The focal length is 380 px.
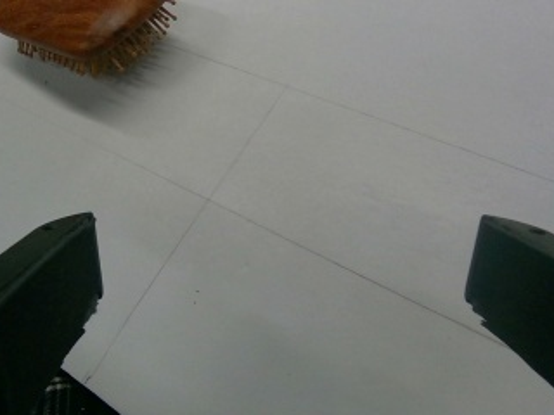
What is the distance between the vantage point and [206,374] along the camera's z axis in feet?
0.551

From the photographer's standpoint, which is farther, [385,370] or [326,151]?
[326,151]

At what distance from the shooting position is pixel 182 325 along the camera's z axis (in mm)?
178

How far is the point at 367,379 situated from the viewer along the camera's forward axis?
0.546 ft

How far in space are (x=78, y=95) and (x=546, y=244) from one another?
26.6 cm

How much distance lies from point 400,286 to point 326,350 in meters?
0.047

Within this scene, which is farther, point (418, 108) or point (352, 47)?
point (352, 47)

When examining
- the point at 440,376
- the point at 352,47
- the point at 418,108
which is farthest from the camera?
the point at 352,47

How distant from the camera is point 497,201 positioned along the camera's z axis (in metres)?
0.204

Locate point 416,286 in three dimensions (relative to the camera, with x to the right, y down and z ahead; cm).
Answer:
(6.6, 3.8, 18.5)

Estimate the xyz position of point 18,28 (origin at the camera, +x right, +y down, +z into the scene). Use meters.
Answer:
(-0.161, -0.112, 0.220)

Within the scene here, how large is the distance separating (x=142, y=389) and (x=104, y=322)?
38mm

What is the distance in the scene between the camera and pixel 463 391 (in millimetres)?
164

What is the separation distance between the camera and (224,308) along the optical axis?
181mm

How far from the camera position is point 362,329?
6.92 inches

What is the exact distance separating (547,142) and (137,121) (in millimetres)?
240

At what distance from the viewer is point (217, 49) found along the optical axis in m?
0.260

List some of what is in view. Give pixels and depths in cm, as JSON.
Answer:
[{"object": "hairbrush", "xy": [83, 26], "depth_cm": 19.7}]
